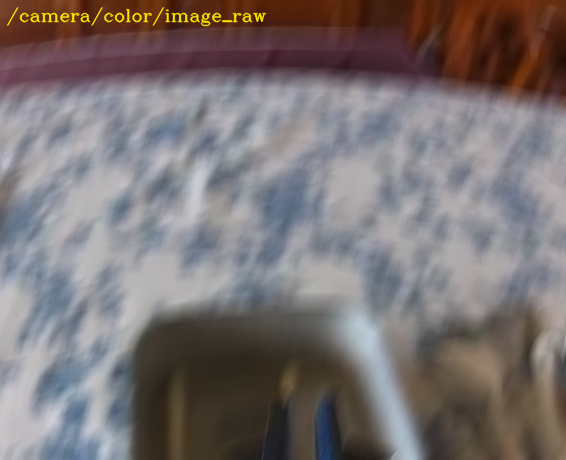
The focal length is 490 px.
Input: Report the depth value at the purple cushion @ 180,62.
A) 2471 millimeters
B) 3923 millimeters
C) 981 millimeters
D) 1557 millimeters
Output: C
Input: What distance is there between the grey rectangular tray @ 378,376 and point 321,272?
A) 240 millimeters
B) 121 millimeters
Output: B
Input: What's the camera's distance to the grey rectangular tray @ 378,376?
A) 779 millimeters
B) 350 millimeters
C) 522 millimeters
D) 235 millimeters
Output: D
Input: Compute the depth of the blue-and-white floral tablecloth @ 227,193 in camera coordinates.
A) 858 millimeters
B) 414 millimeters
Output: B
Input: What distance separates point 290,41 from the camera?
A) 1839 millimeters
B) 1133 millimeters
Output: B
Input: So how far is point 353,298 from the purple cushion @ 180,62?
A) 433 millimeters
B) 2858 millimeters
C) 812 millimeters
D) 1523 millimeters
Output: C
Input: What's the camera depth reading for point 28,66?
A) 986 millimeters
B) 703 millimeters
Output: A
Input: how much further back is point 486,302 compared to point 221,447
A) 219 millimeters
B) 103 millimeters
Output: B
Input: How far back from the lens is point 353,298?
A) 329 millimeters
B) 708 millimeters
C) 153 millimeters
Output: A
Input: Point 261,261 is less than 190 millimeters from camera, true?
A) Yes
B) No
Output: B
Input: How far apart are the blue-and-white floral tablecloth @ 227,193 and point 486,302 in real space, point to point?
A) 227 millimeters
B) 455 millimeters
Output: A
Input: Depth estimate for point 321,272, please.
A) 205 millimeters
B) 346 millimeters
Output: B
